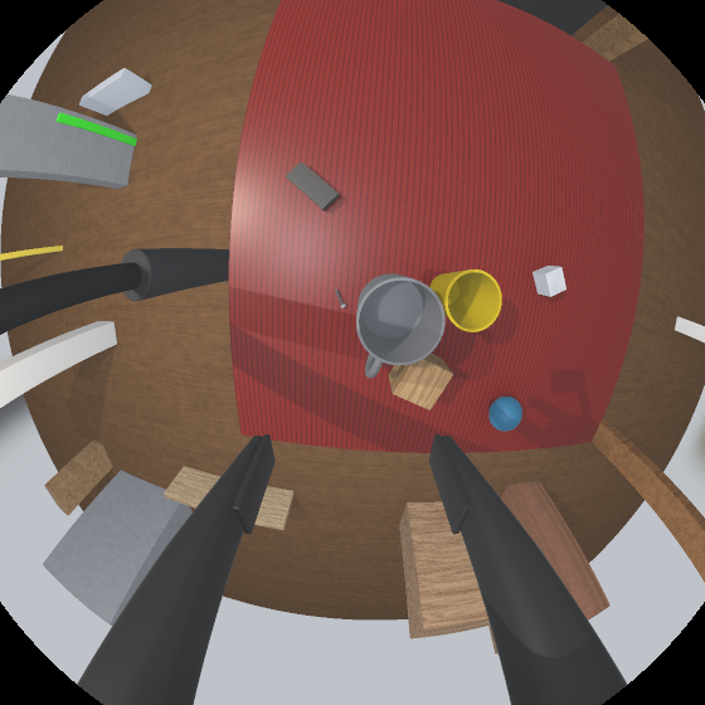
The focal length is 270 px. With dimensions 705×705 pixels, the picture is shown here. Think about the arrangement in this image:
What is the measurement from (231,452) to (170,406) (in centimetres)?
47.9

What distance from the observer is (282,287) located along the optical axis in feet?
1.162

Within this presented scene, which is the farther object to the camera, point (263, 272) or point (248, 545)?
point (248, 545)

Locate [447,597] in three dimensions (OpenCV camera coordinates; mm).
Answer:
(469, 1207, 873)

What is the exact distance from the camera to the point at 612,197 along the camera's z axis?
0.264 meters

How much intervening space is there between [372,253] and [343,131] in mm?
184

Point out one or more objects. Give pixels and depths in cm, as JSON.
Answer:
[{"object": "cup", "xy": [468, 298], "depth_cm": 31.5}, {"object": "ball", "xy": [505, 413], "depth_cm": 35.2}, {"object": "mug", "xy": [398, 321], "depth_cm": 36.0}, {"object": "block", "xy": [312, 185], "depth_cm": 29.3}, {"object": "cube", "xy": [421, 380], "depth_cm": 32.8}]

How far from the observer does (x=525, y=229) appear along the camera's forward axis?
0.309 m

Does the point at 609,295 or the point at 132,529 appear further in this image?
the point at 132,529

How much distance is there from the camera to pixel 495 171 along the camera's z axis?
285 millimetres

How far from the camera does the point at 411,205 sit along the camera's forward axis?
1.023 feet

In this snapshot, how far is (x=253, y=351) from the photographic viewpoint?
386 millimetres

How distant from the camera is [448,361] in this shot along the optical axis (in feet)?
1.248

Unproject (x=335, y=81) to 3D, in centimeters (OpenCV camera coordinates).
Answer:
(-2.5, -39.4, 24.7)

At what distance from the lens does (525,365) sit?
0.377 metres

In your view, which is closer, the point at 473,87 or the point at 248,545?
the point at 473,87

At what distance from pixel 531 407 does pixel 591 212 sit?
1.207 feet

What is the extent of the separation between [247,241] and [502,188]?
37.3cm
